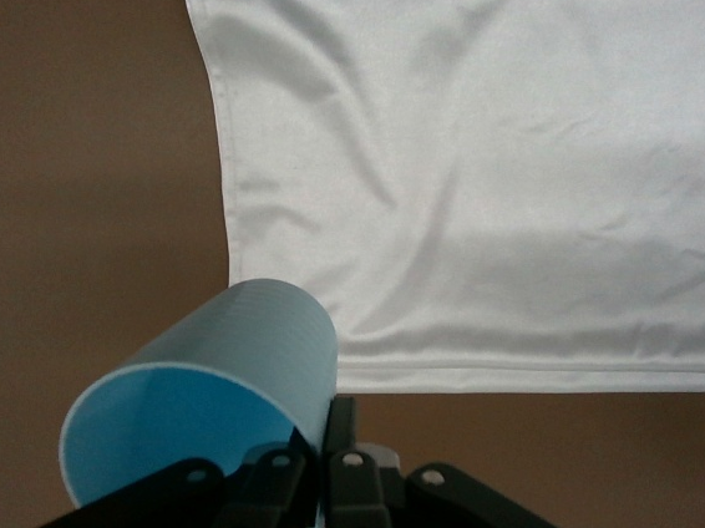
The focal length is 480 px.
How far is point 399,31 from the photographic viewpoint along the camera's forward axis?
0.354 m

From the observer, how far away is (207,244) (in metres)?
0.420

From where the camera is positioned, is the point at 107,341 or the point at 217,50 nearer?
the point at 217,50

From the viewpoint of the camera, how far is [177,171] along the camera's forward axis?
0.407 meters

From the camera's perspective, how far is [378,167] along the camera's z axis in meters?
0.382

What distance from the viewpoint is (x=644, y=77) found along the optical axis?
1.122 ft

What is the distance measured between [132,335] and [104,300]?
0.041 metres

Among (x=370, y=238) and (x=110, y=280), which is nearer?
(x=370, y=238)

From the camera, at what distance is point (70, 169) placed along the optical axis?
0.419 meters

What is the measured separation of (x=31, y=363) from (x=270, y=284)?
1.372 feet

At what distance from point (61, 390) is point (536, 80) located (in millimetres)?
512

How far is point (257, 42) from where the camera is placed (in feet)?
1.193

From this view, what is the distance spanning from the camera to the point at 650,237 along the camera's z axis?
36.8 centimetres

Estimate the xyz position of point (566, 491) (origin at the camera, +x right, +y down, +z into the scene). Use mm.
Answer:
(192, 205, 432)

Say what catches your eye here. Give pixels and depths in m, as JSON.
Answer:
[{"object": "blue cup", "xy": [206, 400], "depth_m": 0.189}]

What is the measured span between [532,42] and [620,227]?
0.155 metres

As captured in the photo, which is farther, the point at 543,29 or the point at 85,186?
the point at 85,186

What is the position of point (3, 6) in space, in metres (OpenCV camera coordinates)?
(-0.285, -0.210, 0.391)
